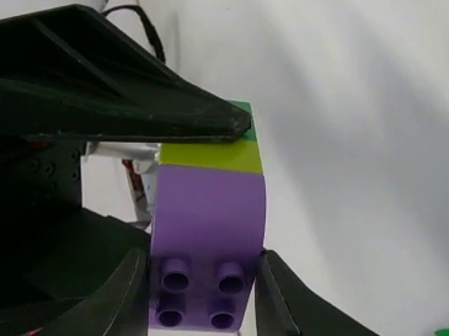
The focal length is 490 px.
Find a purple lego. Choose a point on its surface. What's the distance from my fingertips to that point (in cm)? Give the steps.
Where the fingertips would meet: at (205, 259), depth ≈ 14.9 cm
Purple lego: at (209, 219), depth ≈ 13.4 cm
Forward = object depth - fingertip depth = 13.4 - 14.9 = -1.5 cm
Right of the fingertips ≈ 0.1 cm
Down from the fingertips ≈ -1.3 cm
Total distance = sqrt(forward^2 + right^2 + down^2) = sqrt((-1.5)^2 + 0.1^2 + (-1.3)^2) = 2.0 cm
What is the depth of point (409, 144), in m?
0.314
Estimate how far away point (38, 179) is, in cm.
19.8
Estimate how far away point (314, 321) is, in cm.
8.8
